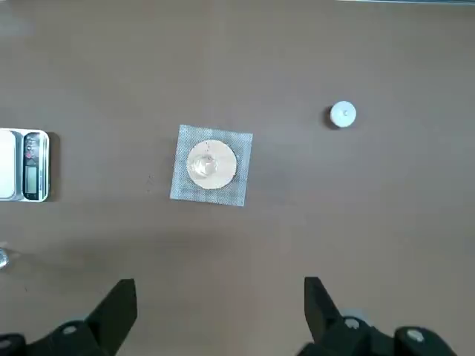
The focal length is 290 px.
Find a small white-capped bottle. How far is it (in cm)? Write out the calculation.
Location: (342, 114)
Opposite edges: (329, 114), (355, 114)
Size in pixels = 355 - 329 = 26 px
Real size ≈ 5.2 cm
Distance from the camera = focal length × real size / size in pixels = 290 × 5.2 / 26 = 58.0 cm
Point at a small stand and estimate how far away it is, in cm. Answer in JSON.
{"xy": [211, 164], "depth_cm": 48.0}
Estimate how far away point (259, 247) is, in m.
0.617
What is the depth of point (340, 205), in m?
0.614
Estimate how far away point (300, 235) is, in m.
0.616
